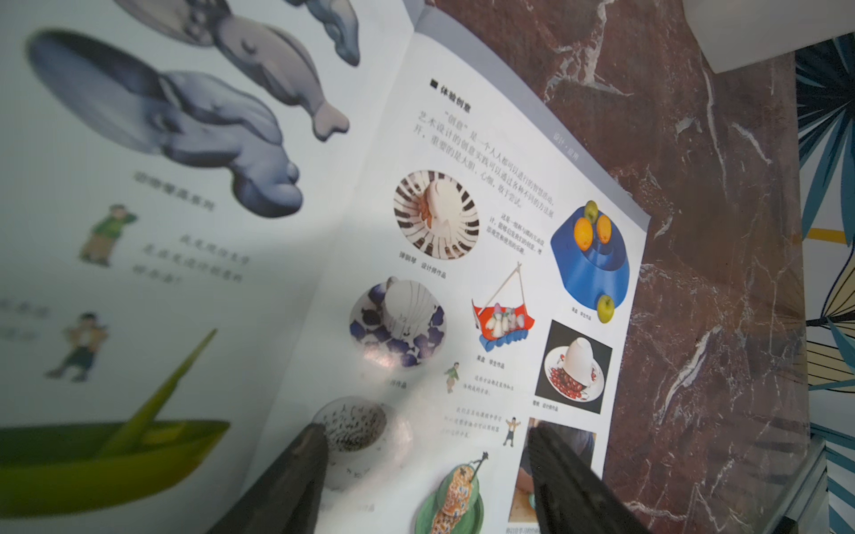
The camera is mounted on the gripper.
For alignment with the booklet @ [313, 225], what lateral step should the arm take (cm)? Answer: 3.7 cm to the left
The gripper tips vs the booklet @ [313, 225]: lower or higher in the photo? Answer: lower
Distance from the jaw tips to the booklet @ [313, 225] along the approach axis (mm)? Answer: 30 mm
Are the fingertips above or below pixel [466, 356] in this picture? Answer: below
